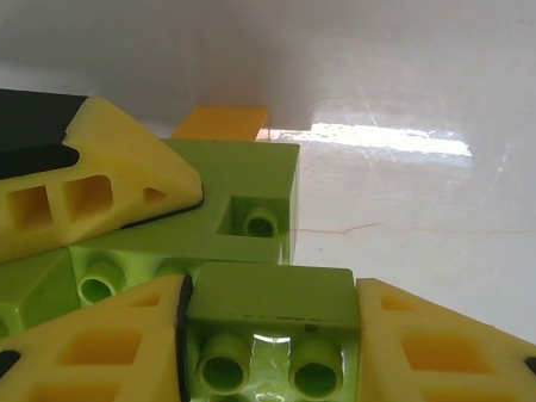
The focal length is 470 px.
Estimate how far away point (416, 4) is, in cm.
17.3
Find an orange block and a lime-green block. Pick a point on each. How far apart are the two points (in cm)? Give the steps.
Orange block: at (223, 122), depth ≈ 18.9 cm
Lime-green block: at (267, 295), depth ≈ 8.3 cm
Difference in the image plane ≈ 3.7 cm
Depth difference = 18.9 − 8.3 = 10.6 cm
Distance = √(difference in the image plane² + depth difference²) = √(3.7² + 10.6²) = 11.2 cm
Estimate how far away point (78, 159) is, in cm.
10.4
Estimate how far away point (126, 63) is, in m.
0.199
